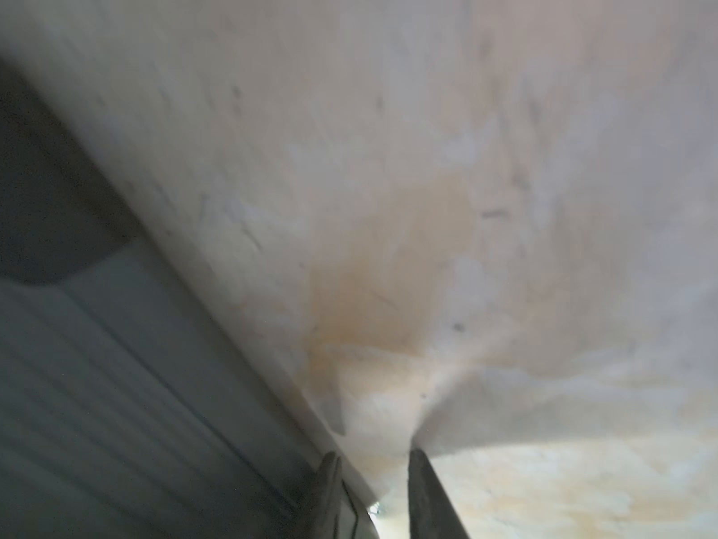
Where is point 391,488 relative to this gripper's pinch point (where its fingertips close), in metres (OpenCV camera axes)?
(0.005, 0.023, 0.016)

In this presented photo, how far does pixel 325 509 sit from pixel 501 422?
0.047 m

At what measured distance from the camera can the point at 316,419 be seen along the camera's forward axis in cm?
9.4

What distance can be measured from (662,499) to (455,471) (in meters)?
0.054

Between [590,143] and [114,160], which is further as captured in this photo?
[114,160]

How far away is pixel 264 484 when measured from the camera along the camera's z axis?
3.13 inches

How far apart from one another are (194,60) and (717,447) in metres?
0.120

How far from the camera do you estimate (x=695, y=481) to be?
2.61 inches

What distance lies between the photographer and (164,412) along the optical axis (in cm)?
6.3

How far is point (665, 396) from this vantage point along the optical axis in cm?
5.5

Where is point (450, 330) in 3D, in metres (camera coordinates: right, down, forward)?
(0.019, 0.012, 0.061)

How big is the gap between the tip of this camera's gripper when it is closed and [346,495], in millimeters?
31

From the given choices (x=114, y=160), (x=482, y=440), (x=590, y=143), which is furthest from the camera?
(x=482, y=440)

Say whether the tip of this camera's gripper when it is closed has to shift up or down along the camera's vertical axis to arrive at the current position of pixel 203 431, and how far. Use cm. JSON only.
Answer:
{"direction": "up", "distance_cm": 1.9}

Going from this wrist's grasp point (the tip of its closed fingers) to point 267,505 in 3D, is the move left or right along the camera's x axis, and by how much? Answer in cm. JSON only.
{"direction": "left", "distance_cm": 3.1}

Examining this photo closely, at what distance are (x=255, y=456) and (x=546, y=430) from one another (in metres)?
0.074

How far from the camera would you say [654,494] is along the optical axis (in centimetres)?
7.3

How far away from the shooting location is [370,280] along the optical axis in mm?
58

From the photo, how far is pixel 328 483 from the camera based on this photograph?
0.077 m

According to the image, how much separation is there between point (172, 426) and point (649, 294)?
0.091 metres

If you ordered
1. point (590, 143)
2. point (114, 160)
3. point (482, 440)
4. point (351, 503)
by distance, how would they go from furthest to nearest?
point (351, 503)
point (482, 440)
point (114, 160)
point (590, 143)

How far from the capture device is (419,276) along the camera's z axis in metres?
0.055

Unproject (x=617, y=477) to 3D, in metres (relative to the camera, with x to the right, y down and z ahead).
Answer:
(0.068, 0.051, 0.073)

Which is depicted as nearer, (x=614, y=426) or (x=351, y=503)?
(x=614, y=426)

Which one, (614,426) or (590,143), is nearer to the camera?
(590,143)

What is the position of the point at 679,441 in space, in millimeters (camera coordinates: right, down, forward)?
(71, 35, 61)
